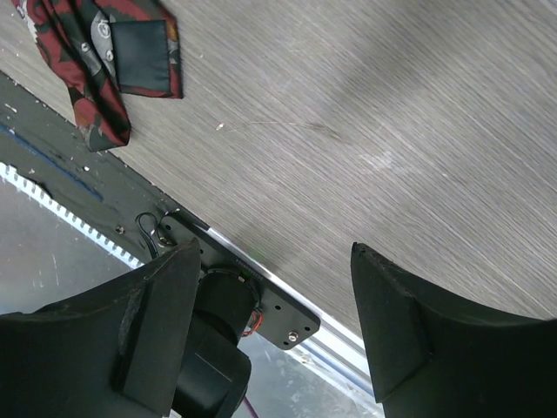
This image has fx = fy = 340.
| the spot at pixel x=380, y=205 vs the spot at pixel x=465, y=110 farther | the spot at pixel x=380, y=205 |
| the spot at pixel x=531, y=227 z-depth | 0.253 m |
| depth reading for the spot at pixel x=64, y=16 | 0.253 m |
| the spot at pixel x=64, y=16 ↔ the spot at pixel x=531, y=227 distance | 0.384 m |
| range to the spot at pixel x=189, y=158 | 0.303 m |
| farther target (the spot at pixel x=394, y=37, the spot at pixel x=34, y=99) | the spot at pixel x=34, y=99 |
